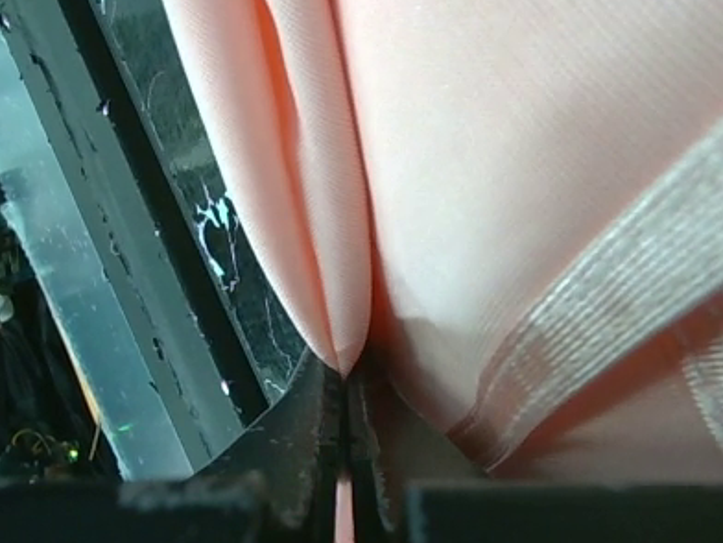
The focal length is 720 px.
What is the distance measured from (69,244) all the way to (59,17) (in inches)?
8.44

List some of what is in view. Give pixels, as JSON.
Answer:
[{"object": "napkin", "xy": [568, 84]}]

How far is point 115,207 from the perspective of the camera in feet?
1.004

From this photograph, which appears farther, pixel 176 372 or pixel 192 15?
pixel 176 372

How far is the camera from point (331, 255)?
11.2 cm

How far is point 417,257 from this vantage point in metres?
0.108

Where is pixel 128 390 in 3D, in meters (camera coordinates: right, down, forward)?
(-0.156, 0.079, 0.481)

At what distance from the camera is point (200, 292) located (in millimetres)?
265

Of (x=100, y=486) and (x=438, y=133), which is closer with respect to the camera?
(x=100, y=486)

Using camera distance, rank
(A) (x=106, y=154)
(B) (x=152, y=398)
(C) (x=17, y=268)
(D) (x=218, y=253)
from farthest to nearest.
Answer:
(C) (x=17, y=268)
(B) (x=152, y=398)
(A) (x=106, y=154)
(D) (x=218, y=253)

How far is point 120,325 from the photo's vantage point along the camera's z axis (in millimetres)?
402

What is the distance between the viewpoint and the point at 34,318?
1.010 meters

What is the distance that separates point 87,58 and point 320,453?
226 millimetres

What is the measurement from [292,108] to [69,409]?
1.002 meters

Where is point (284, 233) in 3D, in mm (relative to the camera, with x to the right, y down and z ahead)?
(-12, -6, 110)

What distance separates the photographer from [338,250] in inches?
4.37

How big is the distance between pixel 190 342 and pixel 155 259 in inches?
1.39

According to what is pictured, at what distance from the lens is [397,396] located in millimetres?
107
